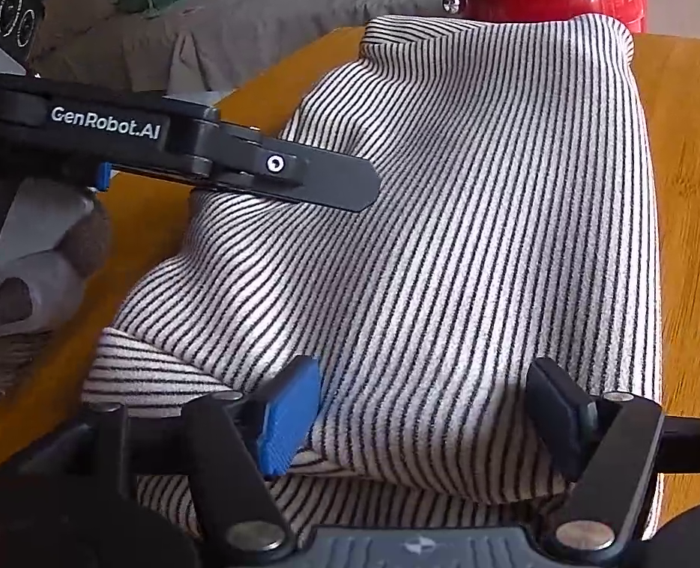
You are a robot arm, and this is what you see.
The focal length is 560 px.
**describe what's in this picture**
Two black grippers, one with a gloved hand beside it, are at a folded black-and-white striped cloth item on an orange-brown table, with something red at the far edge.

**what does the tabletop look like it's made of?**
Wood, or a wood-look finish

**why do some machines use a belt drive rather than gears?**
Belts run quietly, absorb shock and can link shafts that are far apart without lubrication.

**How far is the striped garment at (451, 221) from me, looking through this camera in cm?**
About 21 centimetres.

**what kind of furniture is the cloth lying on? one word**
Table

